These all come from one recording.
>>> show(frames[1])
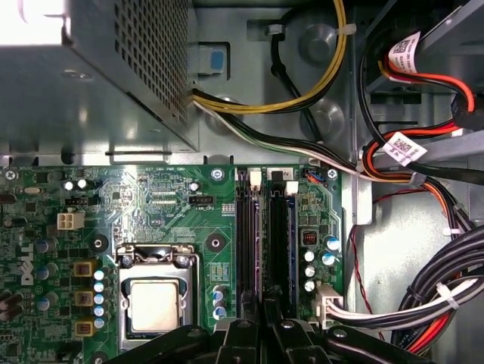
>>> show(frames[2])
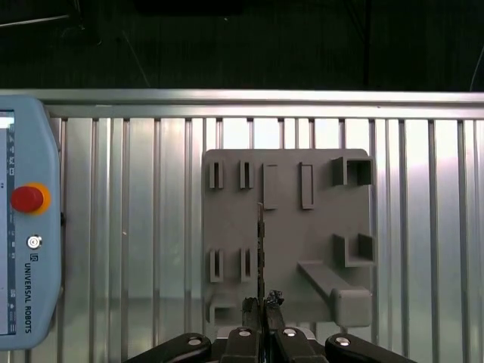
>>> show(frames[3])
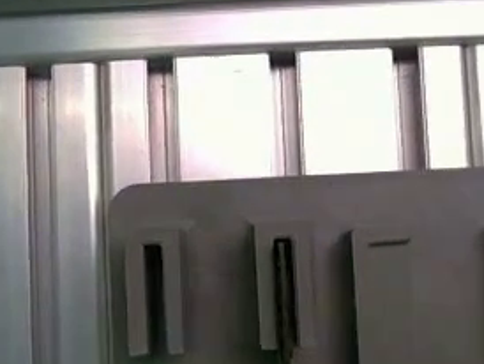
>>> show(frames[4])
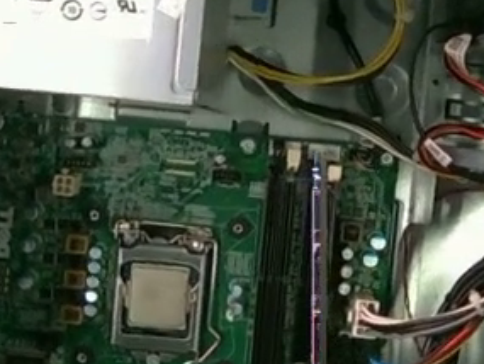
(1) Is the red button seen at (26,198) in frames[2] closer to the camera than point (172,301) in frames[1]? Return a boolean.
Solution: false
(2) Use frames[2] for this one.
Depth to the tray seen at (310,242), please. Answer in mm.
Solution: 372
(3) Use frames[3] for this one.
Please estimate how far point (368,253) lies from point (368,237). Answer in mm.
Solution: 5
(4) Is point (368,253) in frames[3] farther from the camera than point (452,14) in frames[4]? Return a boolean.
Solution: false
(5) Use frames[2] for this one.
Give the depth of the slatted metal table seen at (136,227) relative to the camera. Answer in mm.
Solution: 373
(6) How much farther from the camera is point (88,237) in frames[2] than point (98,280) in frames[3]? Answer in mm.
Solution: 157
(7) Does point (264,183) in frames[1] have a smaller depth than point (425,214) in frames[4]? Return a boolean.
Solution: true
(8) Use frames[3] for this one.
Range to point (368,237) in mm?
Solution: 204
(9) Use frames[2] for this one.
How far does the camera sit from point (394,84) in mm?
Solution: 1169
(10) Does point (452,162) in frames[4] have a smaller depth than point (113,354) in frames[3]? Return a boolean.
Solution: false
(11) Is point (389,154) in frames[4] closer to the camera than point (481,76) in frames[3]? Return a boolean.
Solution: false
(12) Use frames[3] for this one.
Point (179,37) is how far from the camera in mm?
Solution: 221
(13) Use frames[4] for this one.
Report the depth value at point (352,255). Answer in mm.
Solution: 342
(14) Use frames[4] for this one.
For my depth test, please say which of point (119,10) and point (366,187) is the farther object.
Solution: point (366,187)
